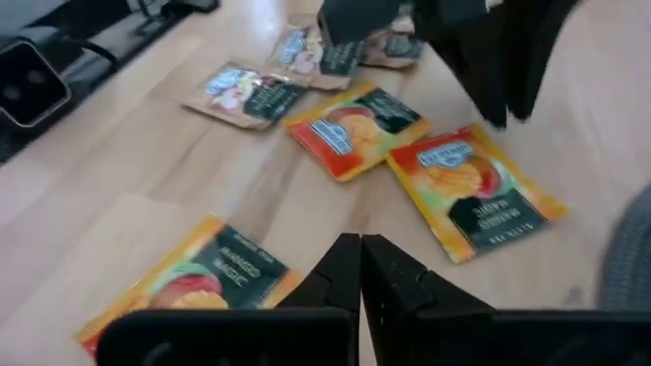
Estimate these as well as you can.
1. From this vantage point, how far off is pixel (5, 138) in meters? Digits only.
0.215
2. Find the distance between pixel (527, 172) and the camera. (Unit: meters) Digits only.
0.185
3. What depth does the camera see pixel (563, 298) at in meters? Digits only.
0.140
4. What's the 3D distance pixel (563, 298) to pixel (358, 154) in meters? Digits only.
0.119
